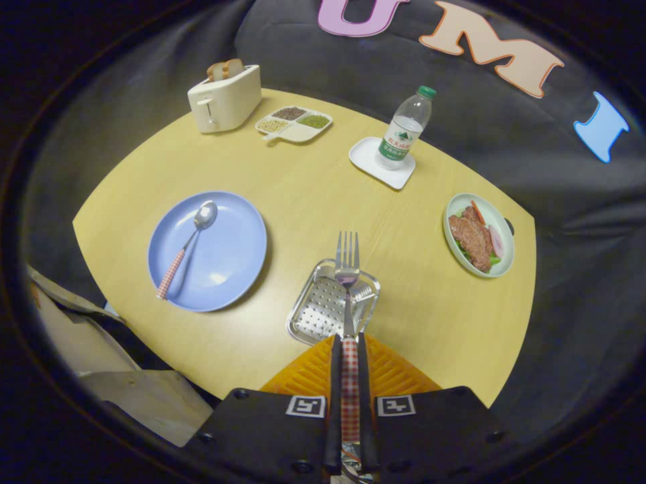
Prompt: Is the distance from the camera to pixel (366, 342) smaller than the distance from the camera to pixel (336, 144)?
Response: yes

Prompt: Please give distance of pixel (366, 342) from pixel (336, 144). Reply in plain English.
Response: The distance from pixel (366, 342) to pixel (336, 144) is 46.6 centimeters.

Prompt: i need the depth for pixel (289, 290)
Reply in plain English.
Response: The distance between the lens and pixel (289, 290) is 31.9 centimeters.

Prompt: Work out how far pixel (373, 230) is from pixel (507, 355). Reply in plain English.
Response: Straight-line distance, pixel (373, 230) to pixel (507, 355): 40.9 centimeters.

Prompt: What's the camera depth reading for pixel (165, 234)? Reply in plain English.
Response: The picture puts pixel (165, 234) at a depth of 31.5 centimeters.

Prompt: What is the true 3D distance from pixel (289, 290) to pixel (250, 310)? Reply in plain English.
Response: distance from pixel (289, 290) to pixel (250, 310) is roughly 7.1 centimeters

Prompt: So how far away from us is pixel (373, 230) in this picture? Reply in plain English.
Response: Measured from the camera, pixel (373, 230) is 36.8 centimeters away.

